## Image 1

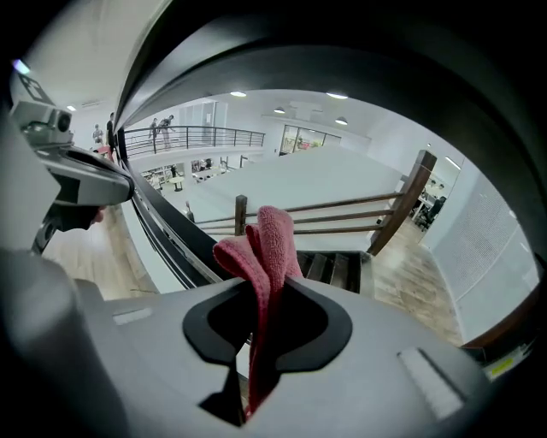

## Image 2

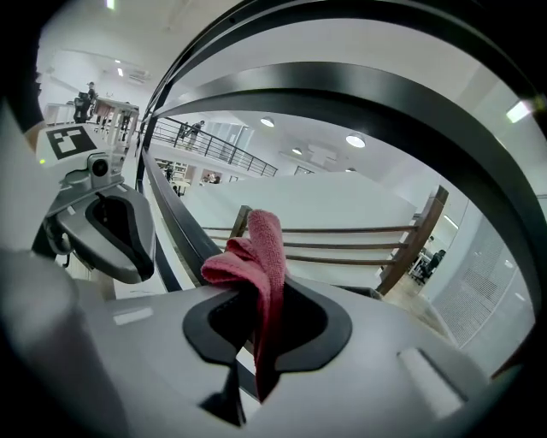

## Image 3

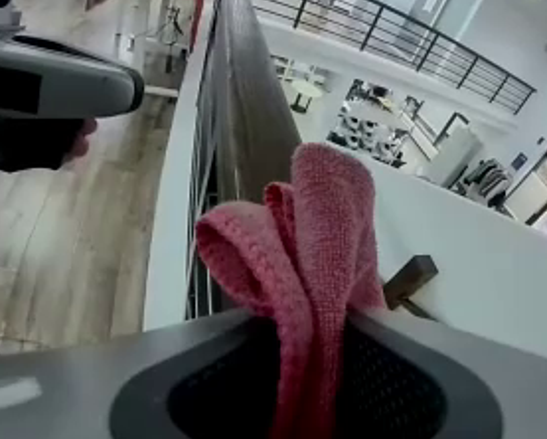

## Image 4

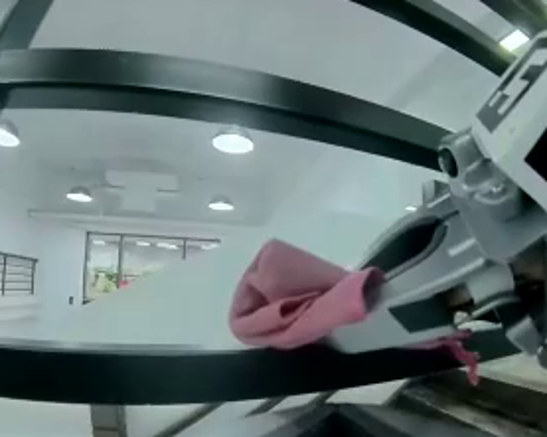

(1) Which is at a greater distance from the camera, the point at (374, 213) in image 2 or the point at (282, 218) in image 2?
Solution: The point at (282, 218) in image 2
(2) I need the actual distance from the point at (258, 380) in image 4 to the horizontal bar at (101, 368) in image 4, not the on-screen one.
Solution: Around 0.1 m
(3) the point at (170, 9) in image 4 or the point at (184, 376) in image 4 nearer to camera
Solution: The point at (184, 376) in image 4
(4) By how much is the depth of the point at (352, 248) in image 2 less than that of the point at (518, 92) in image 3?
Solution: 3.5 m
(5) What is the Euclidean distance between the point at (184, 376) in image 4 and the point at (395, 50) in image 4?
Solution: Around 3.0 m
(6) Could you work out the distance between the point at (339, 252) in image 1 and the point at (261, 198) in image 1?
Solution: Around 1.2 m
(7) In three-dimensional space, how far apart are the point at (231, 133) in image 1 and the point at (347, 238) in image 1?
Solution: Around 6.0 m
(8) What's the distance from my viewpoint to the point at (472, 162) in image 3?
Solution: Around 6.3 m
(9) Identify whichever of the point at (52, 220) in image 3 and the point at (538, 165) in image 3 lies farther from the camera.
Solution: The point at (538, 165) in image 3
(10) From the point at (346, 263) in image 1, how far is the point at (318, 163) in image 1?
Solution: Around 1.0 m
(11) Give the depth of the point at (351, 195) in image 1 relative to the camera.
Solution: Around 1.1 m
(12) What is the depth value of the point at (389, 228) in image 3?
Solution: Around 2.0 m
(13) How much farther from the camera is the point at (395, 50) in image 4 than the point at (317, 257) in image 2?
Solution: 1.2 m
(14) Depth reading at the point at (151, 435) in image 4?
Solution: Around 1.2 m
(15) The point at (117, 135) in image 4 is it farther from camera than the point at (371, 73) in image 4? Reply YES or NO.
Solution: YES
